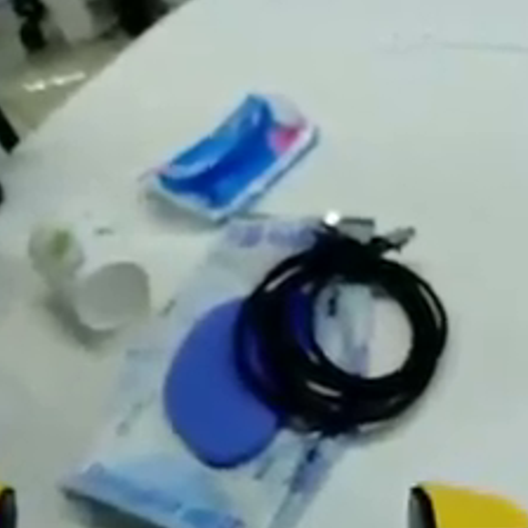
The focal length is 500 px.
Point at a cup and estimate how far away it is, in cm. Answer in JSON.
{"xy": [86, 265], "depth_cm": 30.2}
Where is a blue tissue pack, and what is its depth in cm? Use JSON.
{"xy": [227, 170], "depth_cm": 39.3}
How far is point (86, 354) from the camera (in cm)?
32.4
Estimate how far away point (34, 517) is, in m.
0.247
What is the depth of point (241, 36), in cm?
65.3
